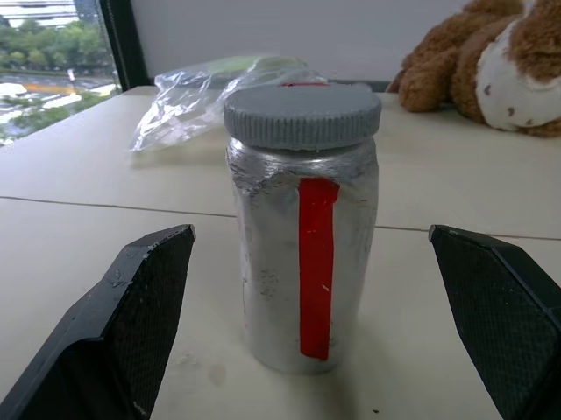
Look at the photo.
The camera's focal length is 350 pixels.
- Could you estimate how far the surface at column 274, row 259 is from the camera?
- 9.5 cm
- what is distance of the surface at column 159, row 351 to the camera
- 7.5 cm
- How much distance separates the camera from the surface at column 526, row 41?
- 28.9 cm
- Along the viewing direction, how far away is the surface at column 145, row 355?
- 6.8 cm
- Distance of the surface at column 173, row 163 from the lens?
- 31.0 cm
